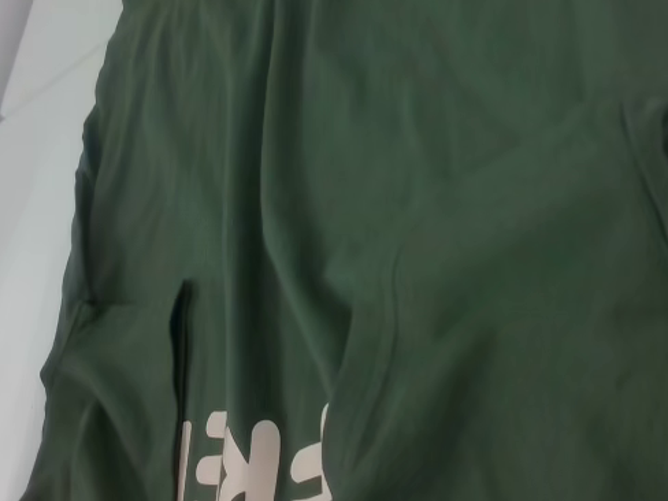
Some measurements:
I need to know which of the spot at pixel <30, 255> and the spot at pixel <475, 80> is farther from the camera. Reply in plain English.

The spot at pixel <30, 255>, I'd say.

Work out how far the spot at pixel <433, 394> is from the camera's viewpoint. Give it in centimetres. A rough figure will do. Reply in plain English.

Depth: 28 centimeters.

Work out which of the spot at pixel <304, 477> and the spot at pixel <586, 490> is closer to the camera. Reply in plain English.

Should be the spot at pixel <586, 490>.

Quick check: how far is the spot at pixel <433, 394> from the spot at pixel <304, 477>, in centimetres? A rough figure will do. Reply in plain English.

About 7 centimeters.

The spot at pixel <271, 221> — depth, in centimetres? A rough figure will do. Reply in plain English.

Close to 39 centimeters.

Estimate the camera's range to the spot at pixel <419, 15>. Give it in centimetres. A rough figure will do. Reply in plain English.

About 37 centimeters from the camera.

